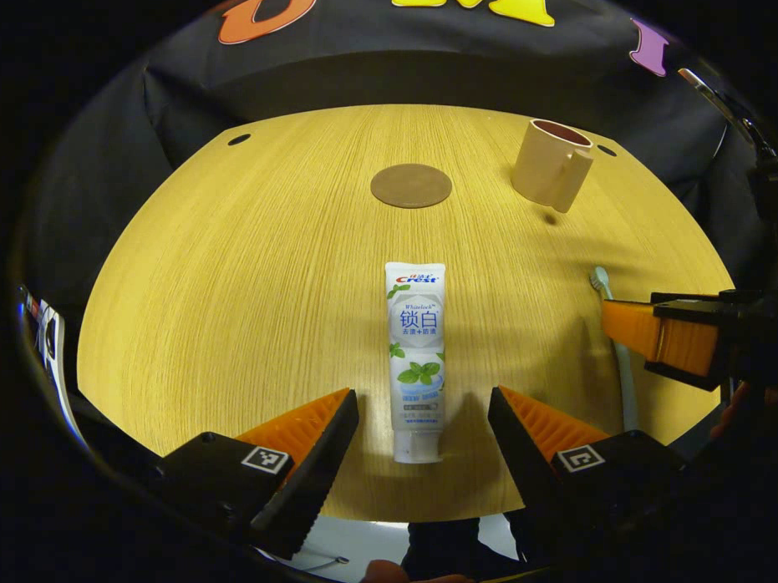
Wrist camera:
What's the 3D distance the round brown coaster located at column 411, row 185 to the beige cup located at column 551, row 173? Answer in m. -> 0.144 metres
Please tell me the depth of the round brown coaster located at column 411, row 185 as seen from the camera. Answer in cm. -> 25.5 centimetres
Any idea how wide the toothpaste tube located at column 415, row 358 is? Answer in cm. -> 3.0 centimetres
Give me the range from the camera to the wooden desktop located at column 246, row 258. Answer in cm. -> 19.2 centimetres
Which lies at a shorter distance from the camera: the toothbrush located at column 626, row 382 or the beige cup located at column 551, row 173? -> The toothbrush
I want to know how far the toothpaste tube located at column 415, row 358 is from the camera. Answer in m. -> 0.139 metres
